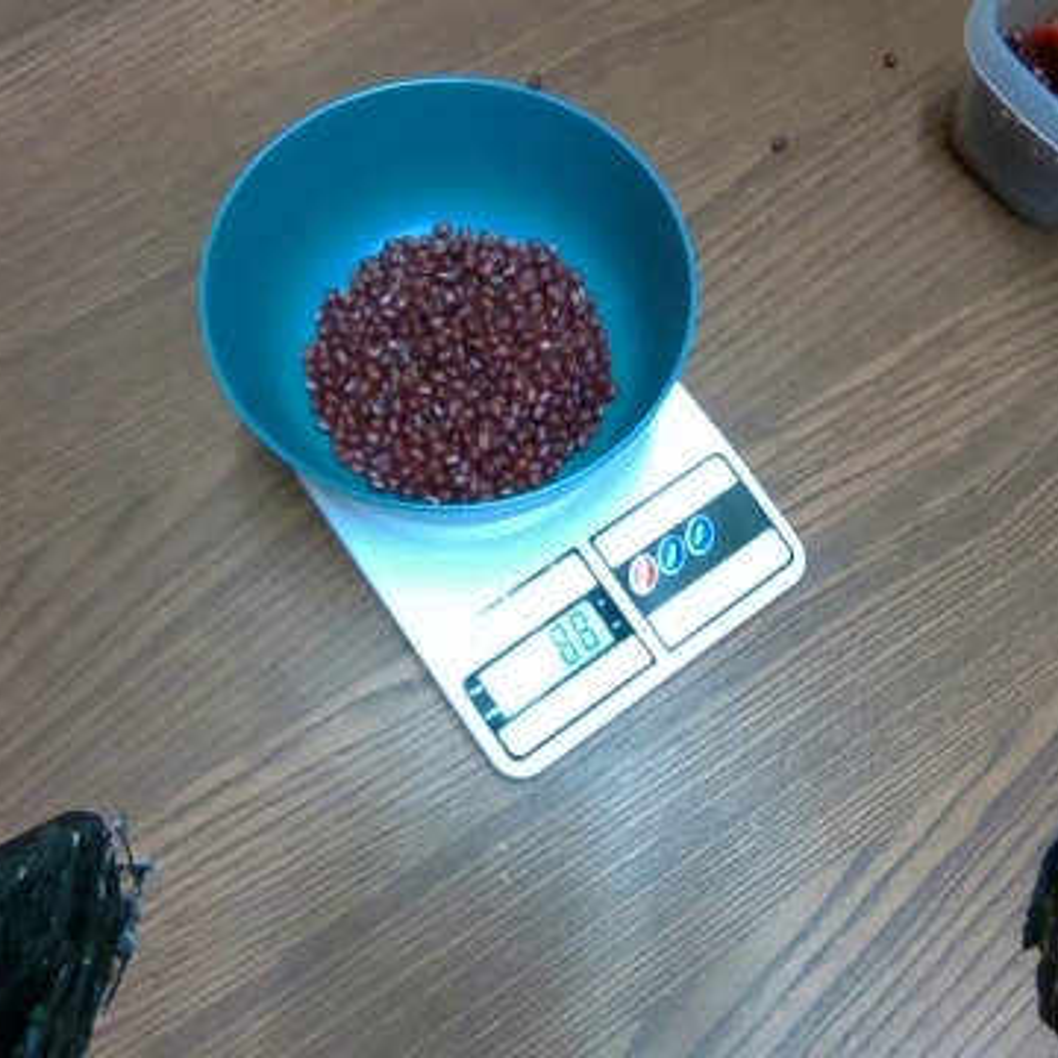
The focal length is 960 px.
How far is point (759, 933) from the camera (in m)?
0.362
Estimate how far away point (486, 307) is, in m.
0.375
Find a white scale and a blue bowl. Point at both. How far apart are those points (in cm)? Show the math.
White scale: at (559, 603), depth ≈ 37.5 cm
Blue bowl: at (465, 151), depth ≈ 37.0 cm
Difference across the image ≈ 18.0 cm
Depth difference = 37.5 − 37.0 = 0.5 cm
Straight-line distance = √(difference across the image² + depth difference²) = √(18.0² + 0.5²) = 18.0 cm
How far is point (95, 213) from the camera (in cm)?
43.9
